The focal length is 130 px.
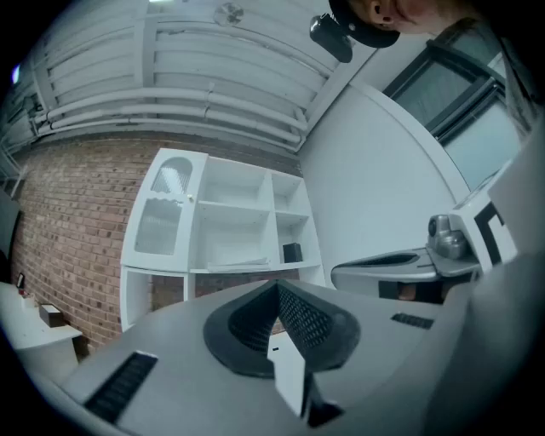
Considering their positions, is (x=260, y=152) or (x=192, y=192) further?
(x=260, y=152)

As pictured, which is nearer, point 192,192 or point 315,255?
point 192,192

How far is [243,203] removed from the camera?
0.929 metres

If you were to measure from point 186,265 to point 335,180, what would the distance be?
1238 mm

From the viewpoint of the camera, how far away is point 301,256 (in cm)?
77.0

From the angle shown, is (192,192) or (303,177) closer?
(192,192)

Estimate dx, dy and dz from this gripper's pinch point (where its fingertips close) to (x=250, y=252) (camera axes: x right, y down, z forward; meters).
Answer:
(-0.154, 0.182, 0.706)

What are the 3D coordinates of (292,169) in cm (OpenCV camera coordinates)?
(23.3, -57.5, 148.2)

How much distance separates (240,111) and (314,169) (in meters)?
0.977

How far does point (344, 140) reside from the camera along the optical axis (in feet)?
3.265

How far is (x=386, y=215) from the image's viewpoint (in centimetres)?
68.0

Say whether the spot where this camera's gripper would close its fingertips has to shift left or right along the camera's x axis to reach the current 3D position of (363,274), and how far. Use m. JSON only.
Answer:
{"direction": "right", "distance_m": 0.063}

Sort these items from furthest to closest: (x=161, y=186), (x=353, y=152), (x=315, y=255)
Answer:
(x=353, y=152) > (x=315, y=255) > (x=161, y=186)

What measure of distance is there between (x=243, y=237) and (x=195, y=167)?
513 millimetres

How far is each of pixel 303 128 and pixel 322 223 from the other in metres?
0.958

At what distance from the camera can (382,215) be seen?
2.298 feet

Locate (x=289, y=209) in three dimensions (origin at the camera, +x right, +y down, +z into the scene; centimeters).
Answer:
(13.5, -5.7, 107.1)

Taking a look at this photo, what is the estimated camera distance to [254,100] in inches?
42.26

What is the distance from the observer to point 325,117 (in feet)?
3.939

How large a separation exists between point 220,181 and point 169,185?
15.27 inches

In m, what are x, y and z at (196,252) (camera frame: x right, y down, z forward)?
(-0.423, 0.198, 0.633)

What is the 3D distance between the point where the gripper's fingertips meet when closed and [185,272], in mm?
503

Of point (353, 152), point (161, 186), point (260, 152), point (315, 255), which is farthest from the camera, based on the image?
point (260, 152)

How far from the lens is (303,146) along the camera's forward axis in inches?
60.35

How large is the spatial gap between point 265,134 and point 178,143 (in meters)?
0.874

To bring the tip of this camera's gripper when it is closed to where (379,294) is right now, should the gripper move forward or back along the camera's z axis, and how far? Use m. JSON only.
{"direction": "back", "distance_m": 0.040}

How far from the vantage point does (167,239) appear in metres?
0.438
